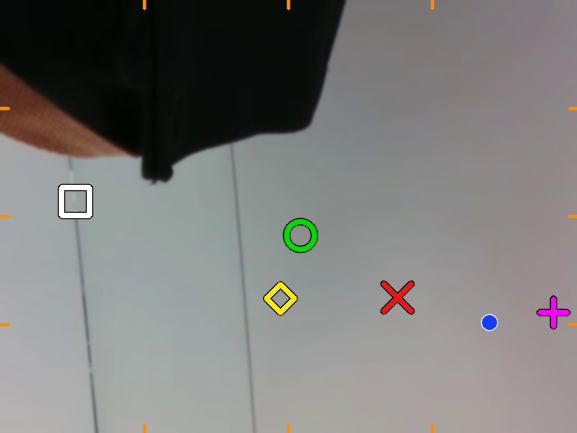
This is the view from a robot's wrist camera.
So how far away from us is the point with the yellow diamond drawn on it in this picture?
0.553 meters.

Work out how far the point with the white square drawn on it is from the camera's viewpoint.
That's 0.897 meters.

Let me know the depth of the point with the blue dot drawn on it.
0.392 meters or so.

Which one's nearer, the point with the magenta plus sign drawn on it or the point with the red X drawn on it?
Going with the point with the magenta plus sign drawn on it.

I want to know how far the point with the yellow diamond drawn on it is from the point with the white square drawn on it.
Straight line: 0.496 meters.

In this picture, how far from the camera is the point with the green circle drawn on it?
Looks like 0.523 meters.

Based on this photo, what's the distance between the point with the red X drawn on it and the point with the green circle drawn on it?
About 0.118 meters, straight-line.

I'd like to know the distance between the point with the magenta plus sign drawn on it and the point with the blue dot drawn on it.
Approximately 0.046 meters.

